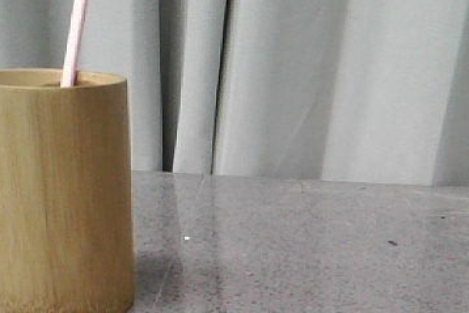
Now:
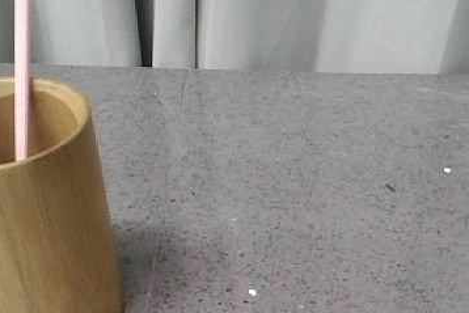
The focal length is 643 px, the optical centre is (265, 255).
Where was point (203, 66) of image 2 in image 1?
[218, 172]
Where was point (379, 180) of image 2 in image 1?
[381, 238]
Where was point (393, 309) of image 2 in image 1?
out of view
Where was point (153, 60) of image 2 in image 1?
[174, 166]
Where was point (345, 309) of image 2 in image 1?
[352, 311]
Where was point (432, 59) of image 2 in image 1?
[424, 175]
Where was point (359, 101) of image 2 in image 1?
[360, 196]
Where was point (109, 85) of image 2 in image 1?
[132, 179]
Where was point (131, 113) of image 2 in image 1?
[150, 194]
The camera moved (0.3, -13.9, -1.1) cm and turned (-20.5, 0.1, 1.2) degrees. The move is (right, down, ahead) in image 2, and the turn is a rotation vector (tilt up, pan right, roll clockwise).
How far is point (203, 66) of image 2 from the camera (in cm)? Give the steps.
Match in image 1: (218, 172)
Lens distortion: small
Without the rotation = (218, 172) rotated by (20.5, -0.1, -1.2) degrees = (207, -84)
Parallax in y = -84 − 66 = -150 px
Pixels from centre = -84 − 255 = -339 px
Depth = (focal length × move down − pixels from centre × move ahead) / parallax = (643 × (-13.9) − (-339) × (-1.1)) / (-150) = (-8937.7 − 372.9) / (-150) = -9310.6 / (-150) = 62.1 cm
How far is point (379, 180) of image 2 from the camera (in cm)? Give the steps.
Match in image 1: (381, 238)
Lens distortion: small
Without the rotation = (381, 238) rotated by (20.5, -0.1, -1.2) degrees = (386, -8)
Parallax in y = -8 − 180 = -188 px
Pixels from centre = -8 − 255 = -263 px
Depth = (focal length × move down − pixels from centre × move ahead) / parallax = (643 × (-13.9) − (-263) × (-1.1)) / (-188) = (-8937.7 − 289.3) / (-188) = -9227 / (-188) = 49.1 cm
